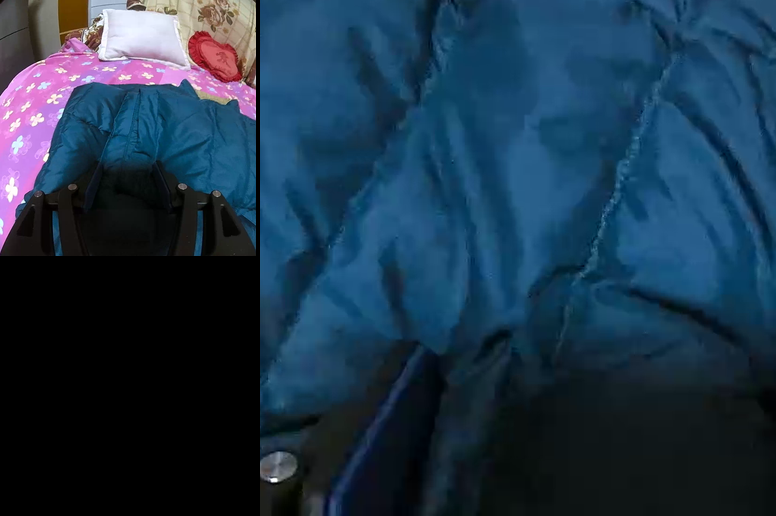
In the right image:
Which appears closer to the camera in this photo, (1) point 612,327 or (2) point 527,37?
(1) point 612,327

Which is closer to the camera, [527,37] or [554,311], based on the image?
[554,311]

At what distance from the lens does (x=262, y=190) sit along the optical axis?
0.123 metres

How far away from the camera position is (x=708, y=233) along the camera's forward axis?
10.9 centimetres

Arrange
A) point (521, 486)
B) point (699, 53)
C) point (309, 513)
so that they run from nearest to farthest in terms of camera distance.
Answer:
1. point (309, 513)
2. point (521, 486)
3. point (699, 53)

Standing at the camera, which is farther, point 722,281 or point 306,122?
point 306,122

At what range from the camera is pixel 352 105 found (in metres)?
0.134

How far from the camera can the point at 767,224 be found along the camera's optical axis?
0.359 feet

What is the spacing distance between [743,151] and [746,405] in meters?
0.054

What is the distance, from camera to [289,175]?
125mm

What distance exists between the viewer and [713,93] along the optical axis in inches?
4.72

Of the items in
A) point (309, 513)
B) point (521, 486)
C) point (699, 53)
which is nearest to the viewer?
point (309, 513)

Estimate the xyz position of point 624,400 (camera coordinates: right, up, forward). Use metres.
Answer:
(0.020, -0.027, 0.106)

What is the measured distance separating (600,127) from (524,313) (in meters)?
0.044

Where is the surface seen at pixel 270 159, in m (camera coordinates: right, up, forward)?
(-0.059, 0.022, 0.125)

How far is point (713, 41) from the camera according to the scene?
12.8 centimetres

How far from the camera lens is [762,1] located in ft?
0.447

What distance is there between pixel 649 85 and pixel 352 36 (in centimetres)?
7.9

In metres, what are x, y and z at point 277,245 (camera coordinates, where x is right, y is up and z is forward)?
(-0.054, 0.002, 0.120)

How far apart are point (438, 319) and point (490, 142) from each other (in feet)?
0.132

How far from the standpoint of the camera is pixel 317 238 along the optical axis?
0.401 ft

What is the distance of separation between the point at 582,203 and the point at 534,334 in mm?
28

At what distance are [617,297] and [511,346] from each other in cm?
2.3
